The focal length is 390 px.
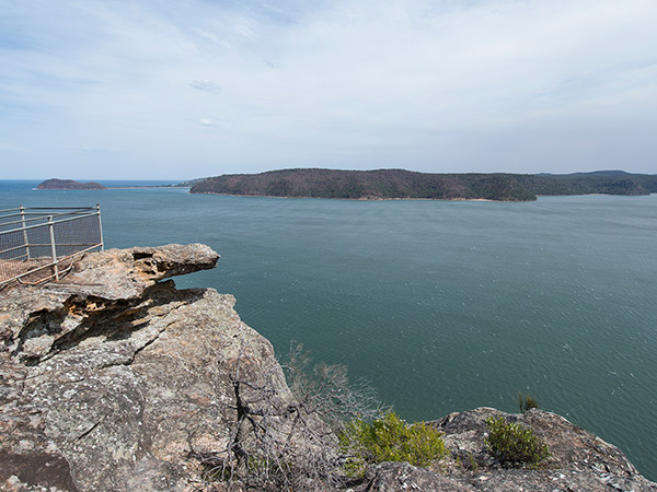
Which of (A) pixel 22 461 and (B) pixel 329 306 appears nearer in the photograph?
(A) pixel 22 461

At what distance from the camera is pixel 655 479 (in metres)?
14.4

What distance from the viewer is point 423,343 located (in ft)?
76.8

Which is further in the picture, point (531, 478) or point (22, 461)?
point (531, 478)

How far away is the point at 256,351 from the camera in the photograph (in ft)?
39.1

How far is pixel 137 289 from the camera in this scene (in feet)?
30.4

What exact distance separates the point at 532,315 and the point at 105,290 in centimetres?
2770

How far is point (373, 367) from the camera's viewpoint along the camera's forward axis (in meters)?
20.6

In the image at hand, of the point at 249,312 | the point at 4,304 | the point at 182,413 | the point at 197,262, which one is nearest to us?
the point at 4,304

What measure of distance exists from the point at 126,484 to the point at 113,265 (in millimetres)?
6105

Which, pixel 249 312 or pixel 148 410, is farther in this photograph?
pixel 249 312

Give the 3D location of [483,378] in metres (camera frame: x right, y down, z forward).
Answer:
(7.97, 6.90, 20.27)

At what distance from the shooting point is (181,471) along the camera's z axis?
20.5ft

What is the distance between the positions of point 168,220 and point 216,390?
239 ft

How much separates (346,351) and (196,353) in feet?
43.1

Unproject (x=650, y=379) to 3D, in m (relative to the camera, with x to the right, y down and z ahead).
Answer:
(16.47, 6.89, 20.38)

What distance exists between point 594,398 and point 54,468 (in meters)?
22.2

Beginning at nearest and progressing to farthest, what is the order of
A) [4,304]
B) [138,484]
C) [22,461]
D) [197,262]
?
[22,461] → [138,484] → [4,304] → [197,262]

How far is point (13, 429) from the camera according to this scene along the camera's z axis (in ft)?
12.9

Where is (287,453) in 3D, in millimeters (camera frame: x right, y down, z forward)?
(-705, 3534, 6557)

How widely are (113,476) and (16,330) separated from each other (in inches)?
122

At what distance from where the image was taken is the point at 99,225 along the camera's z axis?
427 inches

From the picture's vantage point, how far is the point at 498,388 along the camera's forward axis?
1957 centimetres
